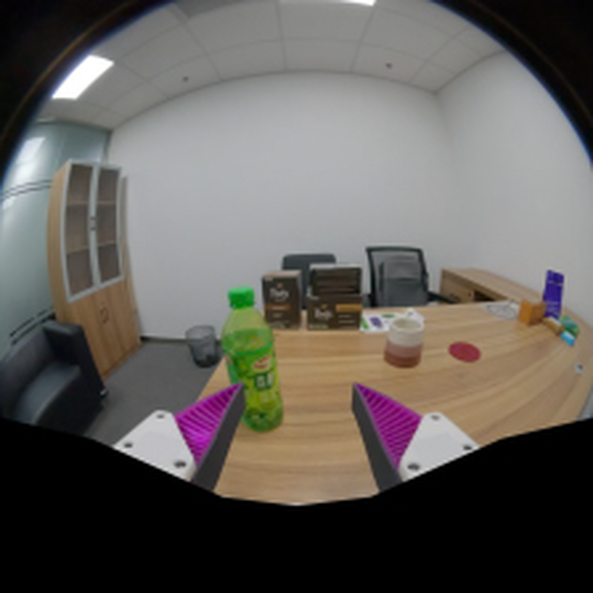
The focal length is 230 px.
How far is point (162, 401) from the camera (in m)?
1.342
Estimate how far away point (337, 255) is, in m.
1.769
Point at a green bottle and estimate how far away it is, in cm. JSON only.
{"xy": [252, 361], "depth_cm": 24.2}
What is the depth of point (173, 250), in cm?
184.7
